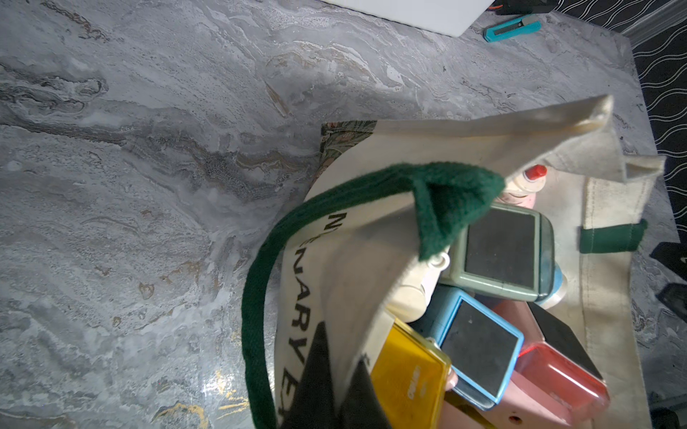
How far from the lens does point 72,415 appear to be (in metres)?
0.21

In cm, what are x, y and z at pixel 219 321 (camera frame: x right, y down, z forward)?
(-12.2, 11.4, 24.9)

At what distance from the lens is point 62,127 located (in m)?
0.24

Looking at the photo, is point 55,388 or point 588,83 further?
point 588,83

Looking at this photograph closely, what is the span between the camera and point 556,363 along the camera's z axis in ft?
0.55

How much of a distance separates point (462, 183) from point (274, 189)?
0.25m

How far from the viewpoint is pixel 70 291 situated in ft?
0.72

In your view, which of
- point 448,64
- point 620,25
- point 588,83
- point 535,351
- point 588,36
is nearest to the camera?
point 535,351

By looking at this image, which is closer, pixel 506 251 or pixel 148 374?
pixel 506 251

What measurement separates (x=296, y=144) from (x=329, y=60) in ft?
0.42

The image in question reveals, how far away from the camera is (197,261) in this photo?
0.827ft

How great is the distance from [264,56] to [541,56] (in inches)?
21.48

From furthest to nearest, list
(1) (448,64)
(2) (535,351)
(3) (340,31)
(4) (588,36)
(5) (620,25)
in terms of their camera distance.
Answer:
1. (5) (620,25)
2. (4) (588,36)
3. (1) (448,64)
4. (3) (340,31)
5. (2) (535,351)

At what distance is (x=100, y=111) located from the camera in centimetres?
25.1

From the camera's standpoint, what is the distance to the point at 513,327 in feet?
0.58

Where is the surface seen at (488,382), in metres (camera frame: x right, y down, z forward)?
(0.104, 0.117, 0.166)

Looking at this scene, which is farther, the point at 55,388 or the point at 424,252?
the point at 55,388

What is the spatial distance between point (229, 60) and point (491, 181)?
0.33 m

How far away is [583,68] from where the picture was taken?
52.0 centimetres

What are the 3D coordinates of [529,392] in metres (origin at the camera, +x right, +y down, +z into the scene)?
(0.138, 0.128, 0.173)

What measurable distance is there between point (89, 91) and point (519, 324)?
1.480 ft

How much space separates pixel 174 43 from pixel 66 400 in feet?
1.14

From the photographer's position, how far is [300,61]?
32.4cm
